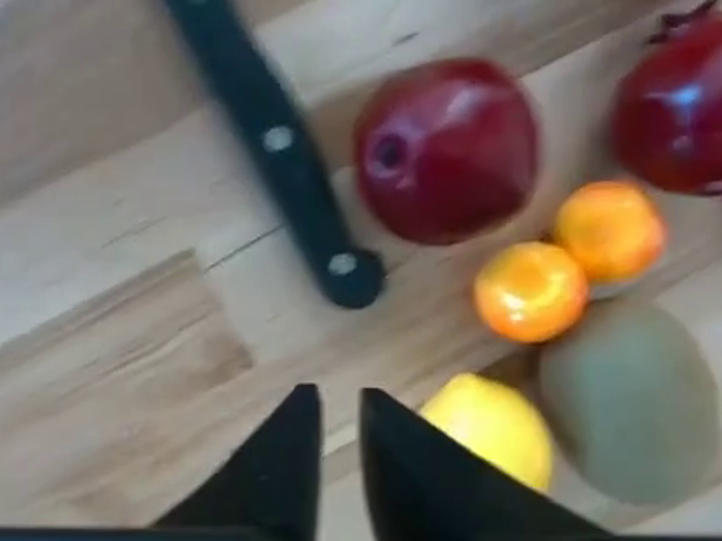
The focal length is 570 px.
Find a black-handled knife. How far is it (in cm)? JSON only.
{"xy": [347, 268], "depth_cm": 16.7}
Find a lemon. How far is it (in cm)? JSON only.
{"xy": [479, 409], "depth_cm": 17.3}
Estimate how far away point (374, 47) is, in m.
0.158
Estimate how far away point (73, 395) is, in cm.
16.9
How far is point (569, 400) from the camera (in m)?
0.179
